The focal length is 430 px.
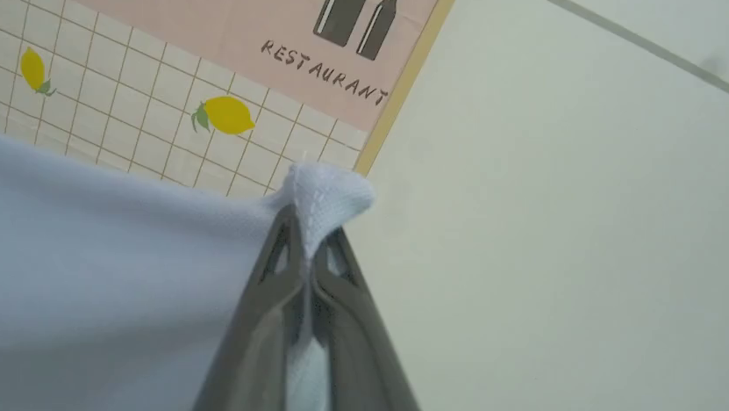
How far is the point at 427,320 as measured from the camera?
881 millimetres

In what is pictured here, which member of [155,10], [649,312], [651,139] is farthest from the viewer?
[649,312]

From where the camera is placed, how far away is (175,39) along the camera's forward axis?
1.721ft

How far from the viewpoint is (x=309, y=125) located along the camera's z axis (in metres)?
0.57

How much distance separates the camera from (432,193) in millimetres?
784

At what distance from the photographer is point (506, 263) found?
841mm

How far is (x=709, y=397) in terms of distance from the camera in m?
0.97

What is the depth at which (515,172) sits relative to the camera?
2.549 feet

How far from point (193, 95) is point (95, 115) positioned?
151 mm

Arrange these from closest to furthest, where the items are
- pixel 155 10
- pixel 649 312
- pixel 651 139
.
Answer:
pixel 155 10 < pixel 651 139 < pixel 649 312

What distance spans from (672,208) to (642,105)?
7.61 inches

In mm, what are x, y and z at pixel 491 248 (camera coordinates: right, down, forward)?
(223, 75, 828)

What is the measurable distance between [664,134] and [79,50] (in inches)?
35.51

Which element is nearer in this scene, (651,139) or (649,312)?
(651,139)

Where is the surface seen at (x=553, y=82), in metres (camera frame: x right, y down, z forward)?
(0.295, -0.194, 0.726)

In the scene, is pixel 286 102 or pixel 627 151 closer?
pixel 286 102

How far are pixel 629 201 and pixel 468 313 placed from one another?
1.097 feet

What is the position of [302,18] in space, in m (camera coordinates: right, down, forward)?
(-0.077, -0.236, 0.528)

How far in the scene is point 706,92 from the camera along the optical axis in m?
0.74

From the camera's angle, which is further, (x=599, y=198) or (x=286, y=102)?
(x=599, y=198)

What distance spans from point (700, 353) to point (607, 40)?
2.077ft

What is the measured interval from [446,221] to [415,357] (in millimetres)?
299

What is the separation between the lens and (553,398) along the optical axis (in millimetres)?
961
